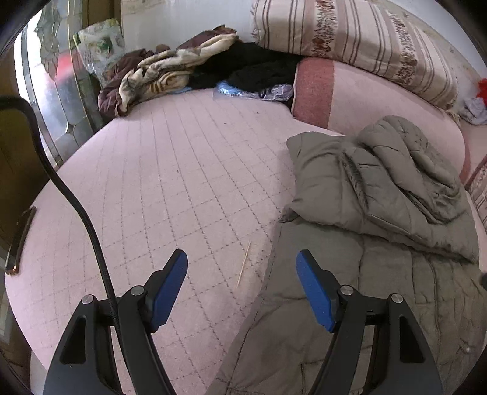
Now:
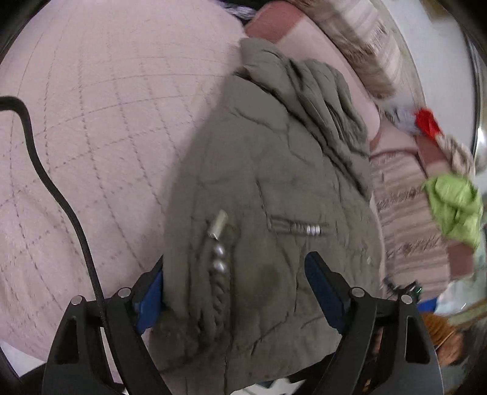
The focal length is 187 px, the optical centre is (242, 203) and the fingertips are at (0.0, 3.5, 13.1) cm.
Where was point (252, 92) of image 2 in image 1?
[306, 239]
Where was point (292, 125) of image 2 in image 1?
[366, 257]
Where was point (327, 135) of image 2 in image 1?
[415, 239]
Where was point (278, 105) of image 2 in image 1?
[343, 241]
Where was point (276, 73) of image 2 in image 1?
[330, 198]
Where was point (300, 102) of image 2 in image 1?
[370, 221]
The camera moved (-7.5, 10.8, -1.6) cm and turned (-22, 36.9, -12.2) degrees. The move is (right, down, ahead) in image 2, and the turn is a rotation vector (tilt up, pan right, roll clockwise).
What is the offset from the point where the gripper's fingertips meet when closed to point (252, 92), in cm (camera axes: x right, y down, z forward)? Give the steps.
Same point in image 1: (306, 239)
Lens distortion: too large to triangulate
Estimated depth ~ 20.1 cm
Right of the camera ~ 1.3 cm
Down from the camera ~ -13.7 cm
From the fingertips = (right, down, depth) - fingertips = (1.3, -13.7, 20.1) - (0.0, 3.5, 13.1) = (1.3, -17.2, 7.0) cm
Between the fingers? no
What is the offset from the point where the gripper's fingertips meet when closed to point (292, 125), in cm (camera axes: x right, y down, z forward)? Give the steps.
Same point in image 1: (366, 257)
Lens distortion: too large to triangulate
Estimated depth ~ 24.9 cm
Right of the camera ~ 7.2 cm
Down from the camera ~ -11.3 cm
From the fingertips = (right, down, depth) - fingertips = (7.2, -11.3, 24.9) - (0.0, 3.5, 13.1) = (7.2, -14.8, 11.8) cm
Between the fingers? no
